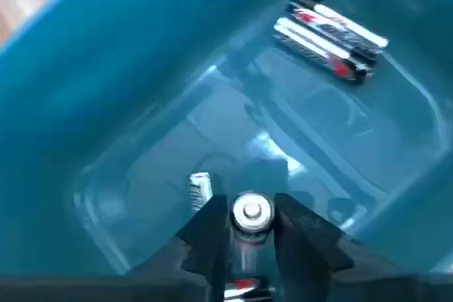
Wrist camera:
Operator: How big is the black-and-silver battery at (295,35) along its longest side?
Robot: 49 millimeters
Operator: In this picture, how far from the camera is the blue bin at (142,91)?
Robot: 161 millimeters
